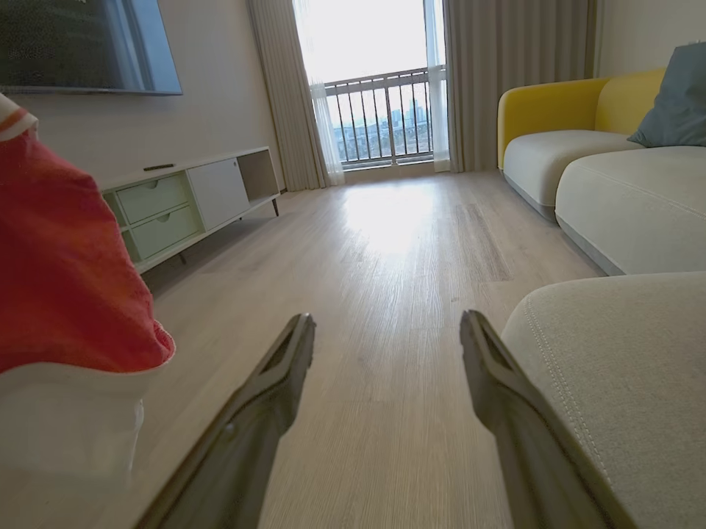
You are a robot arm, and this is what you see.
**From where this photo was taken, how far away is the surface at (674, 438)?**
The surface at (674, 438) sits about 0.237 metres away.

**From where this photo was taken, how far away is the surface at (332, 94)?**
The surface at (332, 94) sits about 3.584 metres away.

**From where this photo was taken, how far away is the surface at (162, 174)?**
The surface at (162, 174) sits about 1.652 metres away.

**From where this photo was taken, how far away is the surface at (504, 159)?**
The surface at (504, 159) sits about 2.552 metres away.

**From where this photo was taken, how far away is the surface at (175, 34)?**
The surface at (175, 34) sits about 2.329 metres away.

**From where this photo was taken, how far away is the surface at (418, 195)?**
The surface at (418, 195) sits about 2.723 metres away.

